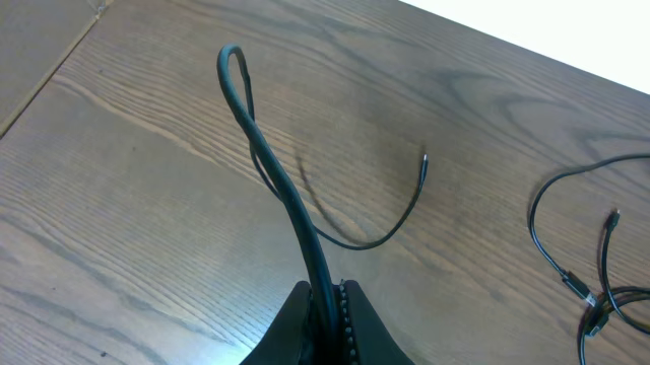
**Distance of the spot at pixel (x=379, y=132) from the lens?**
Close to 0.449 meters.

**camera to the spot at pixel (x=195, y=25) longer than camera to the spot at pixel (x=200, y=308)?**
yes

**At what distance from the camera does the spot at pixel (x=189, y=253) appear?**
It's 0.413 meters away.

**what is distance of the spot at pixel (x=174, y=198) to the camera**
Roughly 0.433 meters.

**distance from camera to the spot at pixel (x=535, y=221)?**
That's 0.412 meters.

